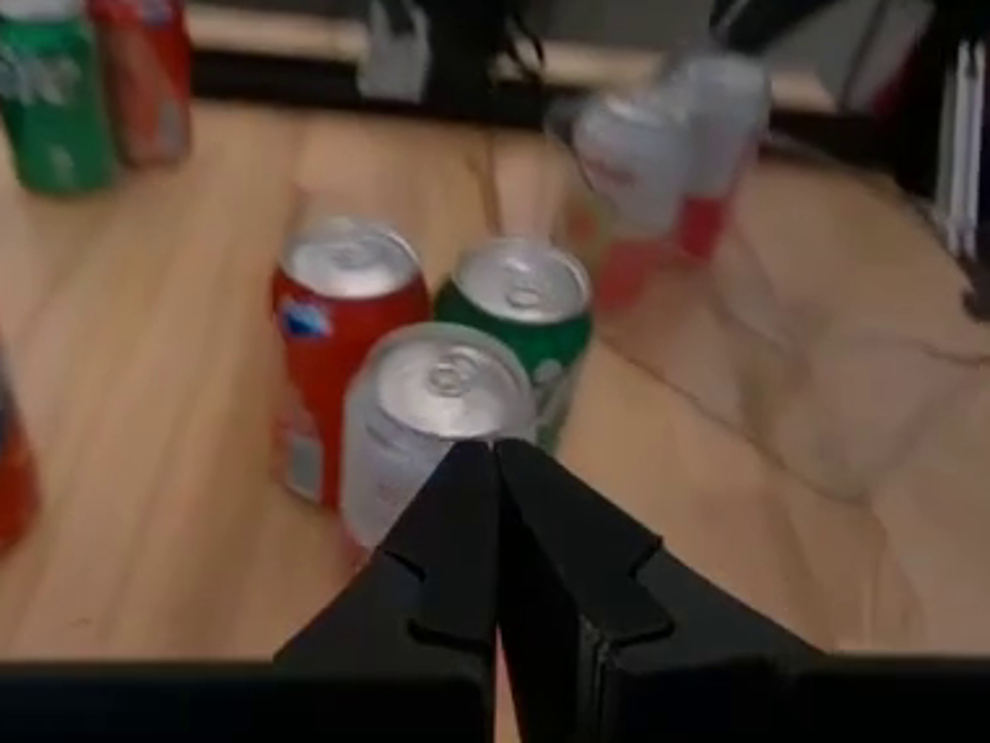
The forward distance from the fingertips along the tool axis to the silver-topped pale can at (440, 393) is 15.3 centimetres.
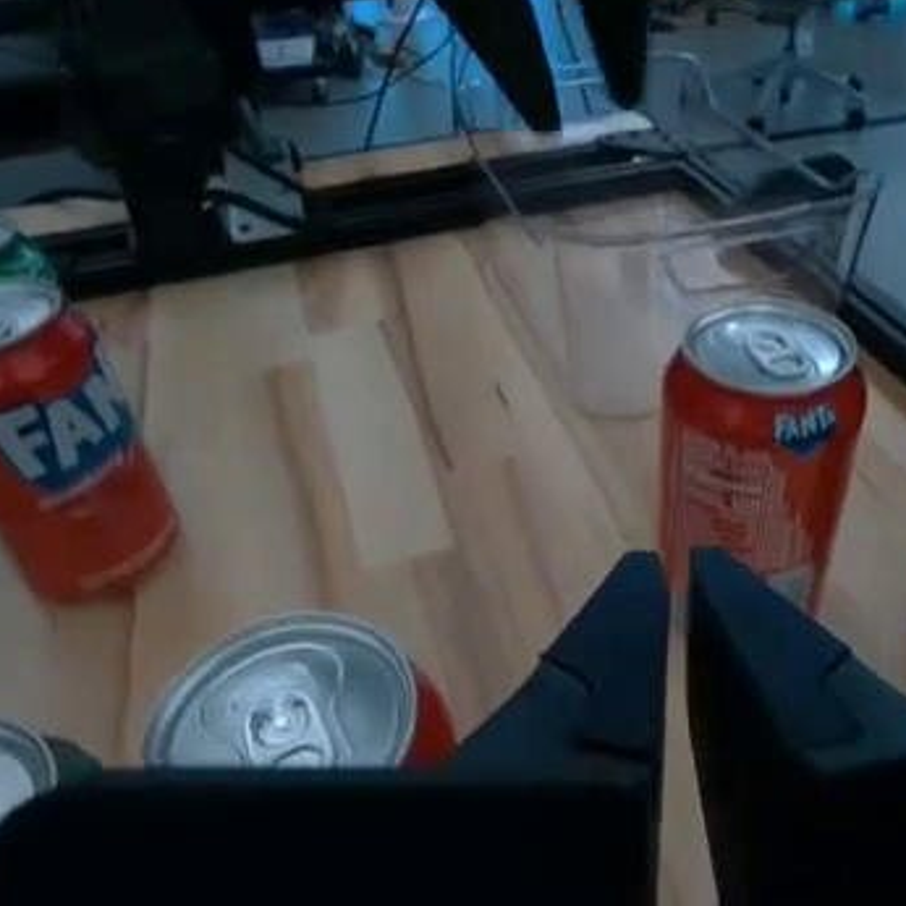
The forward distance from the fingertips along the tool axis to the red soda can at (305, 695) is 4.8 centimetres.
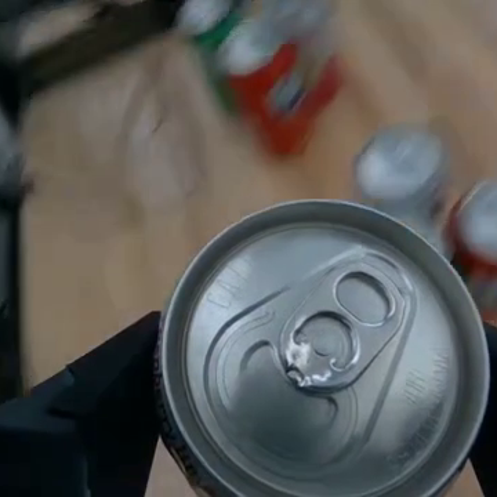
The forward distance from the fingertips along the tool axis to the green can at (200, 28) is 37.4 centimetres.
